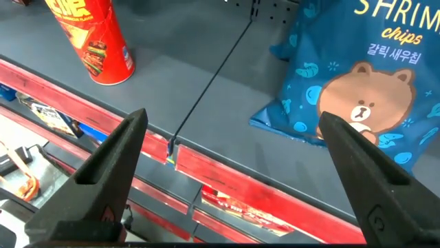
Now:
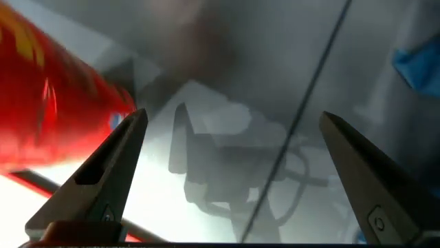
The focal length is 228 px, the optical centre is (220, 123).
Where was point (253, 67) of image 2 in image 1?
[199, 48]
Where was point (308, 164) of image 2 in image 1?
[227, 90]
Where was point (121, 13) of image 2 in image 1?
[130, 25]
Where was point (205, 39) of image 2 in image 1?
[174, 36]
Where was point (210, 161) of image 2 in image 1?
[170, 87]
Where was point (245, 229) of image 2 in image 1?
[187, 120]
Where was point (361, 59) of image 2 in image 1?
[261, 45]
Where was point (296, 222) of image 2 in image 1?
[219, 117]
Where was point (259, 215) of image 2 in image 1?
[196, 113]
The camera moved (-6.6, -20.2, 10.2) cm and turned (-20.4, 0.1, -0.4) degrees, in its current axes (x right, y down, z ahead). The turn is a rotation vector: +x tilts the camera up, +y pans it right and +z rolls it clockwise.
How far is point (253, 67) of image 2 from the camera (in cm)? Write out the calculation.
In image 1: (199, 48)
Lens distortion: small
Corrected for the turn = (199, 48) rotated by (20.4, -0.1, 0.4) degrees = (195, -59)
Shift in y = -59 - 67 = -126 px
Pixels from centre = -59 - 123 = -182 px
Depth = (focal length * move down - pixels from centre * move ahead) / shift = (228 * (-20.2) - (-182) * 10.2) / (-126) = (-4605.6 - (-1856.4)) / (-126) = -2749.2 / (-126) = 21.8 cm
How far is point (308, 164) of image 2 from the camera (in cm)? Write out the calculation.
In image 1: (227, 90)
Lens distortion: small
Corrected for the turn = (227, 90) rotated by (20.4, -0.1, 0.4) degrees = (228, -1)
Shift in y = -1 - 164 = -165 px
Pixels from centre = -1 - 123 = -124 px
Depth = (focal length * move down - pixels from centre * move ahead) / shift = (228 * (-20.2) - (-124) * 10.2) / (-165) = (-4605.6 - (-1264.8)) / (-165) = -3340.8 / (-165) = 20.2 cm
